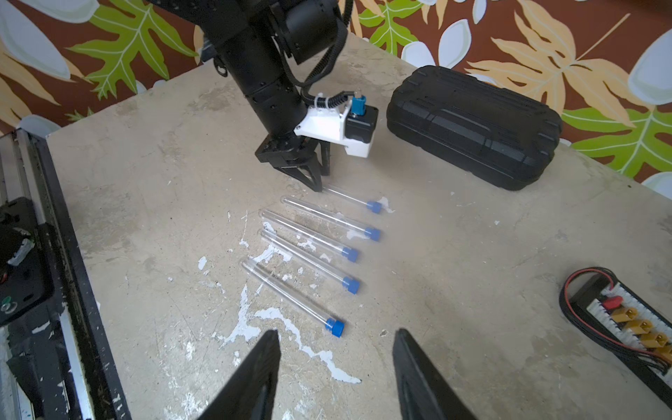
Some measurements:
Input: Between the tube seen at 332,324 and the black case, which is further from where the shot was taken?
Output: black case
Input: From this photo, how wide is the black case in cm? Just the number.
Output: 14.0
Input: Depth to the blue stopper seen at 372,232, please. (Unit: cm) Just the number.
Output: 32.9
